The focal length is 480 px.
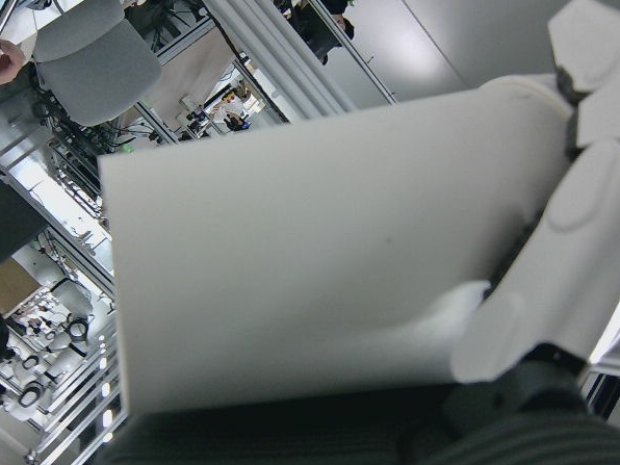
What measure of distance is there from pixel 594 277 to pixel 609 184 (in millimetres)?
17

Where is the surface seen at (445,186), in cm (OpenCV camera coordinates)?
(2.8, -0.9, 9.8)

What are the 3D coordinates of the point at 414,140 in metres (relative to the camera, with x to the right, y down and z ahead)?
(0.022, -0.019, 0.101)

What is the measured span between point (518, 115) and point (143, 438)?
0.326 feet

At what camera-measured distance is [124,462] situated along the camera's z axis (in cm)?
8.5

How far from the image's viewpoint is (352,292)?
9.7 cm

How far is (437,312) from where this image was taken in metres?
0.101

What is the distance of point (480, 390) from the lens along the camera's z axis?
87 mm

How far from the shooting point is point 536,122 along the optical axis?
0.103 metres

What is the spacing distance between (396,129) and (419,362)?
5.0 cm

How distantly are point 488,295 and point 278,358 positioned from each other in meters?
0.045

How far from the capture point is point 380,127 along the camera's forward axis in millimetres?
104

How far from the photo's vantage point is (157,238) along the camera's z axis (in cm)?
9.7

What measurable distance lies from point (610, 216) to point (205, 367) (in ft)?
0.265

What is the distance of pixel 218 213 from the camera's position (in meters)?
0.097

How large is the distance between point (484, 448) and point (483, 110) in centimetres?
6.8

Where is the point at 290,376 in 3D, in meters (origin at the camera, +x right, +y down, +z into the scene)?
(-0.004, 0.029, 0.099)

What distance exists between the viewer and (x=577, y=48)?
3.86 inches
